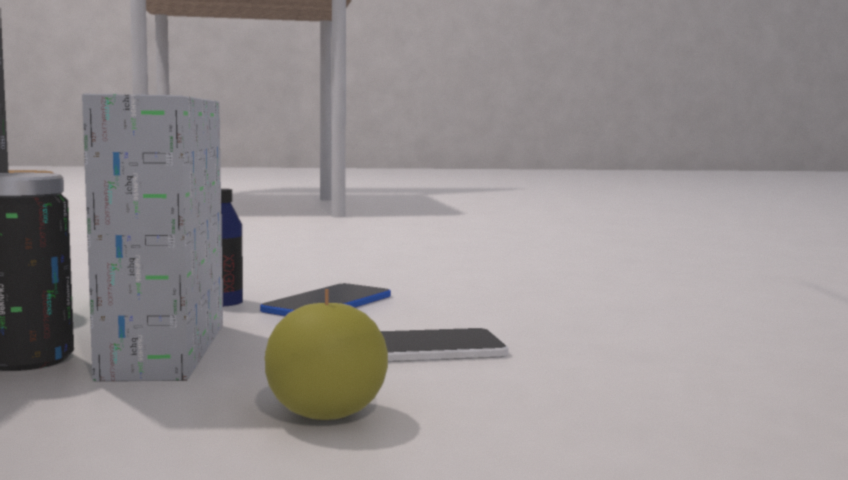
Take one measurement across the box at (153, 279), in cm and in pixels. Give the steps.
Actual span: about 20.7 cm
Endpoints: (150, 95), (155, 380)
Span in pixels = sqrt((155 - 150)^2 + (380 - 95)^2) = 285 px
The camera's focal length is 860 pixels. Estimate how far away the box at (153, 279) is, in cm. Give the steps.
Depth = focal length * actual span / span in pixels = 860 * 20.7 / 285 = 62.5 cm
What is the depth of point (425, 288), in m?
1.012
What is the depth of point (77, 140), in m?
3.395
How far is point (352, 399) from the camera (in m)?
0.538
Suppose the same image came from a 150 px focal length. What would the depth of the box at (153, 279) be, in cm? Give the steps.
Depth = focal length * actual span / span in pixels = 150 * 20.7 / 285 = 10.9 cm
